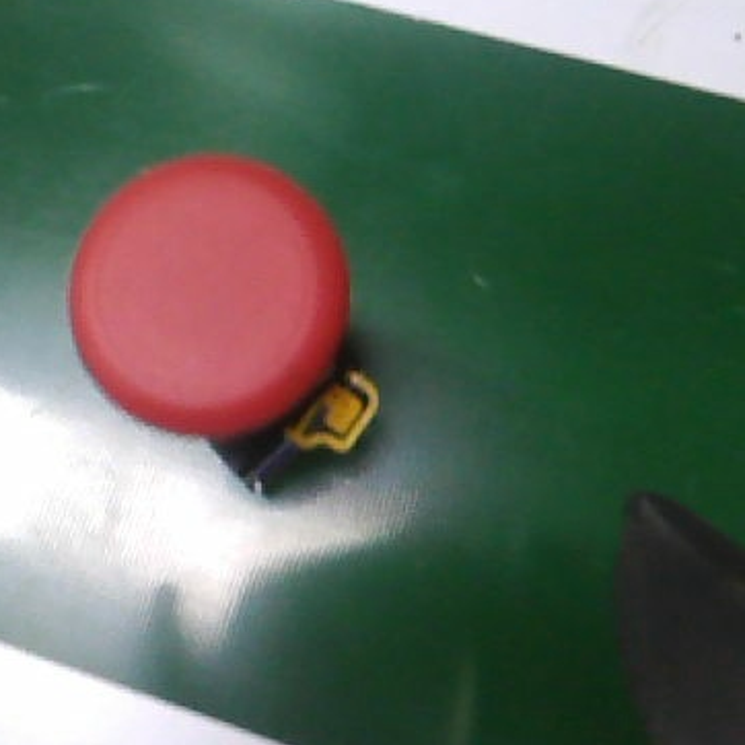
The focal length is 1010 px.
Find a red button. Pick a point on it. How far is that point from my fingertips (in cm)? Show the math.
Where the fingertips would meet: pixel (303, 590), depth ≈ 11.7 cm
Red button: pixel (208, 285), depth ≈ 13.4 cm
Ahead = object depth − fingertip depth = 13.4 − 11.7 = 1.7 cm
Right of the fingertips ≈ -1.2 cm
Down from the fingertips ≈ -3.6 cm
Total distance = √(ahead² + right² + down²) = √(1.7² + (-1.2)² + (-3.6)²) = 4.2 cm
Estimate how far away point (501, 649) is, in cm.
19.1
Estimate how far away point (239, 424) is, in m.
0.132
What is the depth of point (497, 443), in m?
0.199
